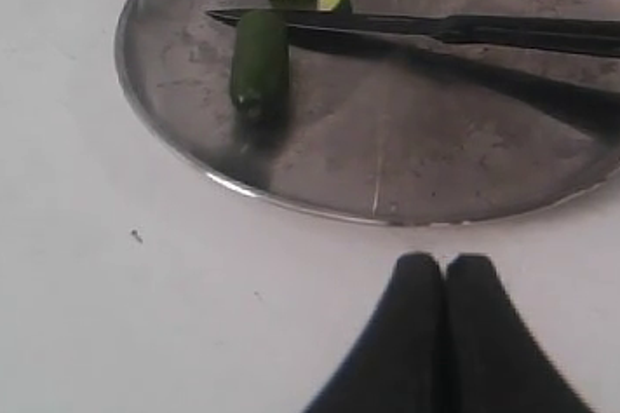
| width of the vegetable located at (x=258, y=67) in scene | 0.024 metres |
